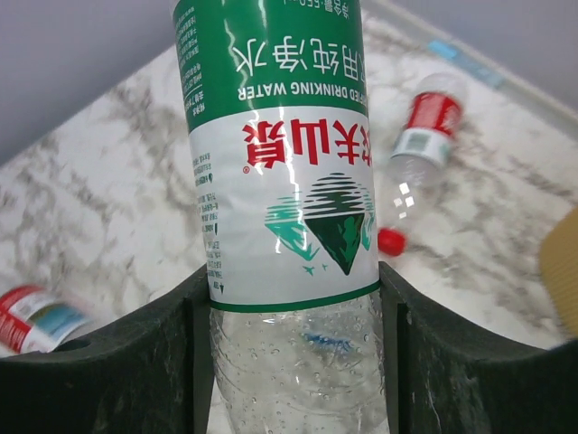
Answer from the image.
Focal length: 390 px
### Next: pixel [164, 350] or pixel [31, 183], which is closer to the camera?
pixel [164, 350]

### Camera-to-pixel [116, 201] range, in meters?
0.511

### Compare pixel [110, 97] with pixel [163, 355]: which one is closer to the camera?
pixel [163, 355]

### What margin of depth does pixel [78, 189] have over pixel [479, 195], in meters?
0.080

